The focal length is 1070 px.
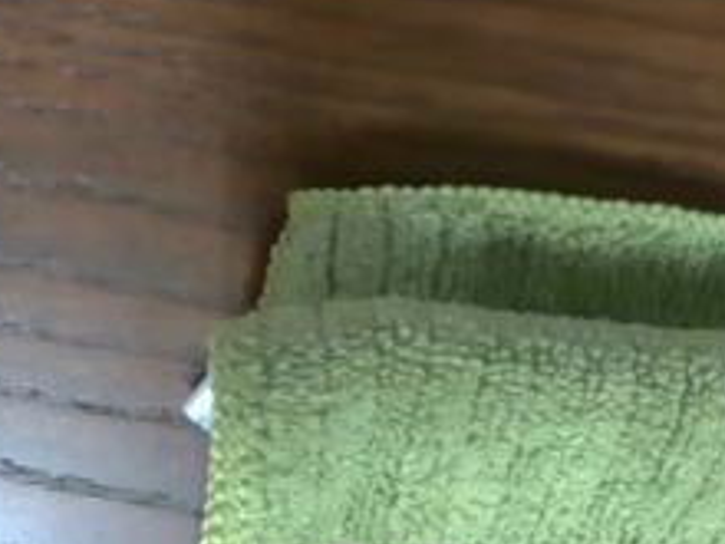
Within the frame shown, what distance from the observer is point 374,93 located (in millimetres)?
163

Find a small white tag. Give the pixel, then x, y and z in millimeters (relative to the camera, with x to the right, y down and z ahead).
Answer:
(199, 403), at (-26, 20, 170)

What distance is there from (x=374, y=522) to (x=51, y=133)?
7.6cm

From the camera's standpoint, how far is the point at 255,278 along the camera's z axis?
167 mm

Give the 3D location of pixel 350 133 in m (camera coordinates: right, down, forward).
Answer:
(-0.002, -0.021, 0.164)

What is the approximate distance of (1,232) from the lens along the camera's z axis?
0.532 ft

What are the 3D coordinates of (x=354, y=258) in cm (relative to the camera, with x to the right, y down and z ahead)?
(-0.1, -0.2, 16.3)

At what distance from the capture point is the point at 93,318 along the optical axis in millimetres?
166

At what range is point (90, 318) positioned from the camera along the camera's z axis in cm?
16.6

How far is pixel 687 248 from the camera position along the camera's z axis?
0.170 m

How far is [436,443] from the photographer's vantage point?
15.9cm

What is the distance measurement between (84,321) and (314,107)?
4.8 centimetres

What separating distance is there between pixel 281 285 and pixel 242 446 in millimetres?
25

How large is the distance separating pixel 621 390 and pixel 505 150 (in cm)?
4.1

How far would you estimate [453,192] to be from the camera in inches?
6.49
